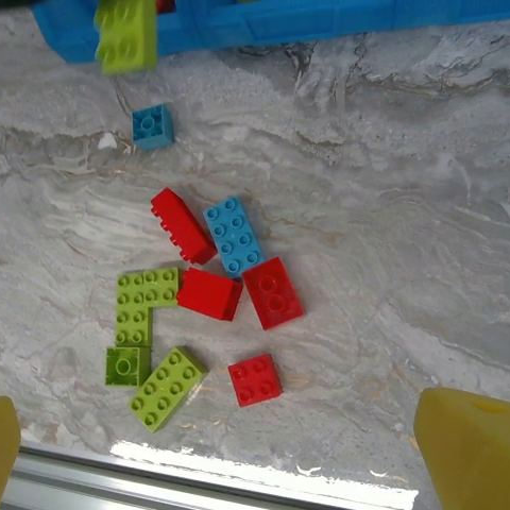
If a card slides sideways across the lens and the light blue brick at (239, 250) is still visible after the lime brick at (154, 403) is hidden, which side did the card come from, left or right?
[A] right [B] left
[B]
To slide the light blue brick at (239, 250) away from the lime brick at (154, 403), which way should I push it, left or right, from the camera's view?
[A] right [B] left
[A]
